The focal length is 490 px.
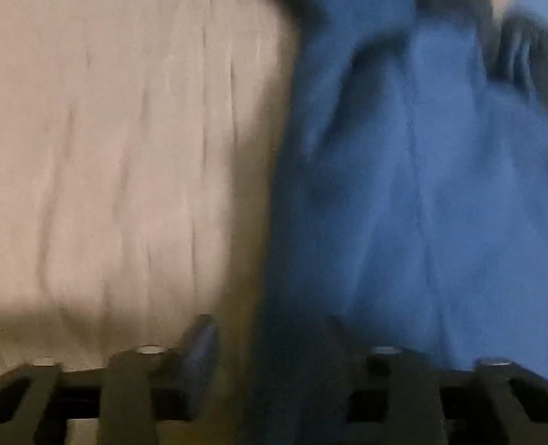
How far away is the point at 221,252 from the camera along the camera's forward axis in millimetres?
196

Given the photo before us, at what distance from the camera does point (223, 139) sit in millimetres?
233

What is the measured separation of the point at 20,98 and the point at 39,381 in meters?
0.15

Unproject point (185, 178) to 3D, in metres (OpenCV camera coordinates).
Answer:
(-0.038, -0.019, 0.207)

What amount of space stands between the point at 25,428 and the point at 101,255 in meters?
0.10

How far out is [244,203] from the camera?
0.22 m

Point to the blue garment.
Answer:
(404, 174)

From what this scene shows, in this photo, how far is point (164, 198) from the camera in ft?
0.64

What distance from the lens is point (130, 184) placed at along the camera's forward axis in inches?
7.48

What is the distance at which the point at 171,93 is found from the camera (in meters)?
0.23

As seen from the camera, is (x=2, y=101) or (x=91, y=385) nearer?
(x=91, y=385)

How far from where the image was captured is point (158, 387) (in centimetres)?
8.6

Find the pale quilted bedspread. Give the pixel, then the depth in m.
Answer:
(44,148), 0.177 m

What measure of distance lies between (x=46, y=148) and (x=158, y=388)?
0.424 feet

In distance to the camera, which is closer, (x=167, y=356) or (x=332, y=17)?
(x=167, y=356)

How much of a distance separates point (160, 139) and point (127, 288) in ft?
0.26

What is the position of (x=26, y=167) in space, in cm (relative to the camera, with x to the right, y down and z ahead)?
(-9.4, -2.1, 16.8)

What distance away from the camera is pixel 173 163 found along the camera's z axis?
209mm
